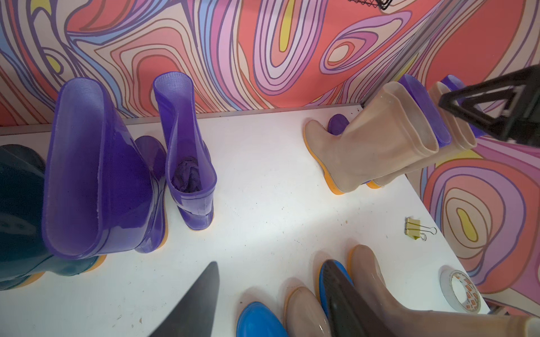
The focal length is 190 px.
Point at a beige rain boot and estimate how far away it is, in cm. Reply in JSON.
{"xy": [387, 138], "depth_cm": 37.3}
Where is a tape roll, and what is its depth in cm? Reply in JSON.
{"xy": [467, 305], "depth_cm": 48.5}
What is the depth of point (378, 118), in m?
0.387
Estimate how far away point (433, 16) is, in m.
0.560
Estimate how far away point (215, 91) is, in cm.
53.8
